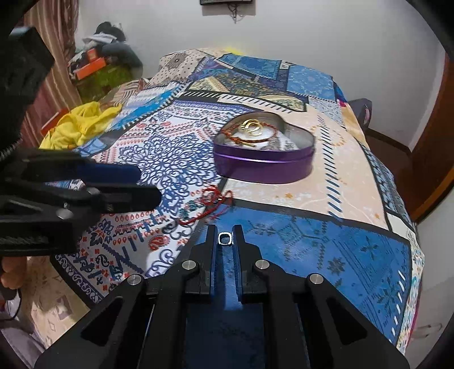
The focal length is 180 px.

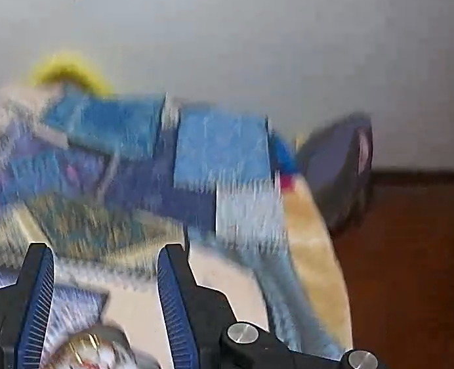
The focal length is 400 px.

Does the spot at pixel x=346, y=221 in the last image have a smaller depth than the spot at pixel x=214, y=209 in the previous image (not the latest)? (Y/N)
N.

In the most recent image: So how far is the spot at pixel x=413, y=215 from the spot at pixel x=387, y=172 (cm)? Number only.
26.1

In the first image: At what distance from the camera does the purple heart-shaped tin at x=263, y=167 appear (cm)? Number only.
14.5

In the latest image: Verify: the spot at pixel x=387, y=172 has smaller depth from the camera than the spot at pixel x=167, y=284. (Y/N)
N.

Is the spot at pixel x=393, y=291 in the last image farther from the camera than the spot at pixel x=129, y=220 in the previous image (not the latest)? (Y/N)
Y.

